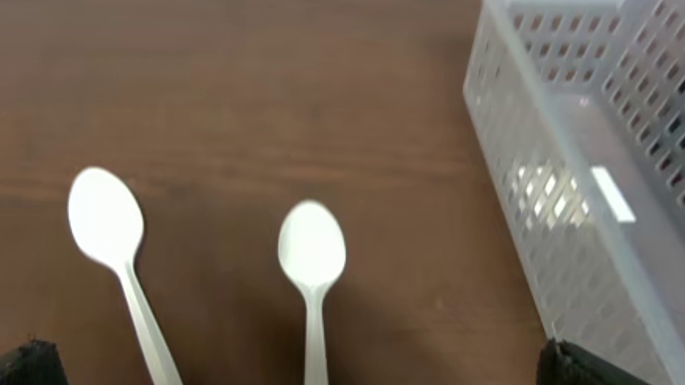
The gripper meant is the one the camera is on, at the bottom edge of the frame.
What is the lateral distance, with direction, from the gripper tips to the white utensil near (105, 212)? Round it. 11 centimetres left.
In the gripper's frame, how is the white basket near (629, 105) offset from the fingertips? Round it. 23 centimetres right, 3 centimetres down and 27 centimetres forward.
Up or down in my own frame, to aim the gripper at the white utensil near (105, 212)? Down.
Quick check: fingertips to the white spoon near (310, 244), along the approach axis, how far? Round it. 17 centimetres.
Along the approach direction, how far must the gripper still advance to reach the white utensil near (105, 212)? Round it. 18 centimetres.
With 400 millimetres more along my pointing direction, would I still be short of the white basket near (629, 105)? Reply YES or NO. NO.
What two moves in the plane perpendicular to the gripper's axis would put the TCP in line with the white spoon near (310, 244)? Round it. 1 centimetre right and 8 centimetres down.
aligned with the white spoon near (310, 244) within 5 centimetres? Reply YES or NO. NO.
